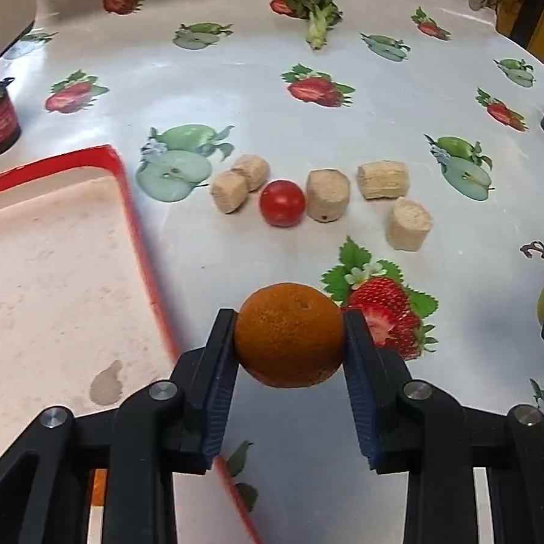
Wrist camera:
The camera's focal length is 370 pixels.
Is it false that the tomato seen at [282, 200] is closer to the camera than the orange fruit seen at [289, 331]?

yes

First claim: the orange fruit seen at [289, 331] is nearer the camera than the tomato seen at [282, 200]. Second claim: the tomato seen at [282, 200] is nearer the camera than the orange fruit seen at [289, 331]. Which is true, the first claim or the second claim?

the first claim

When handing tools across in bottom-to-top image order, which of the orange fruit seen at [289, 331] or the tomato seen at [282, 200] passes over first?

the orange fruit

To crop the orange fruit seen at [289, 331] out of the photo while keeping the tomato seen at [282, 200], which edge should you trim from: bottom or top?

bottom

